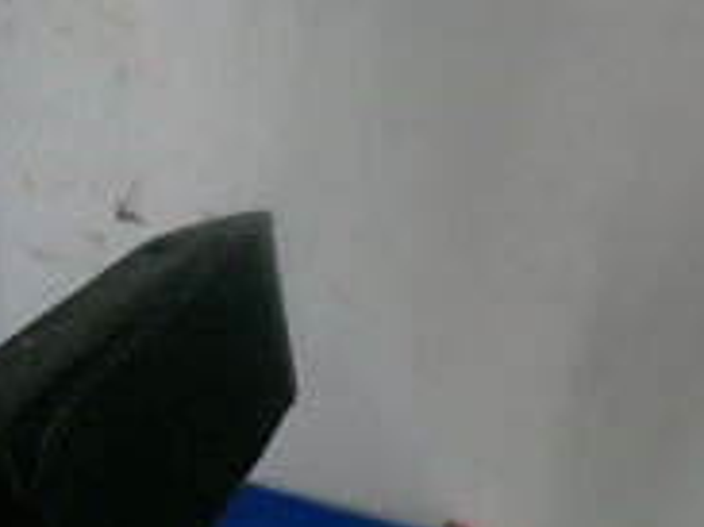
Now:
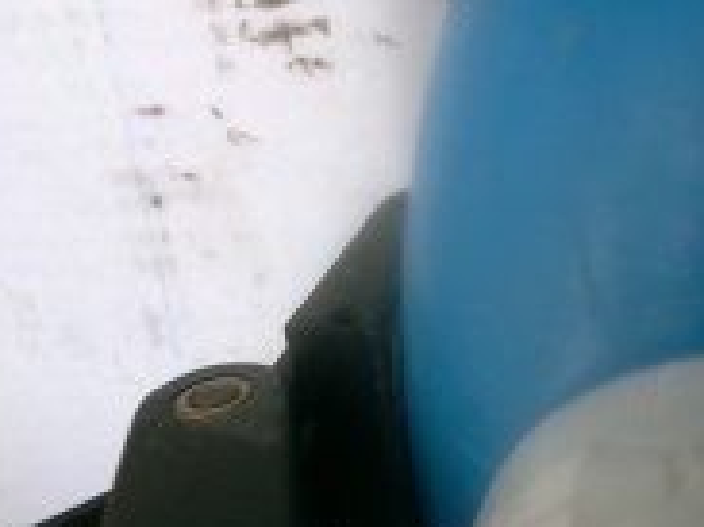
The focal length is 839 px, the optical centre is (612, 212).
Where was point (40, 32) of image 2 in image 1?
out of view
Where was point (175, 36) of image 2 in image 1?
out of view
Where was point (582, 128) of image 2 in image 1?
out of view
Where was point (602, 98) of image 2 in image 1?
out of view
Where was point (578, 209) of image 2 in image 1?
out of view
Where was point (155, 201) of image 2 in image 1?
out of view
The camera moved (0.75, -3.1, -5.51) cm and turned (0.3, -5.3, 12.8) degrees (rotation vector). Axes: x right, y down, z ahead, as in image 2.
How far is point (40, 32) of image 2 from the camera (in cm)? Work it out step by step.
Match in image 1: out of view, so can't triangulate
Estimated depth ≈ 27.2 cm
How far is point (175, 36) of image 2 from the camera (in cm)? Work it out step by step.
Match in image 1: out of view, so can't triangulate
Estimated depth ≈ 26.6 cm
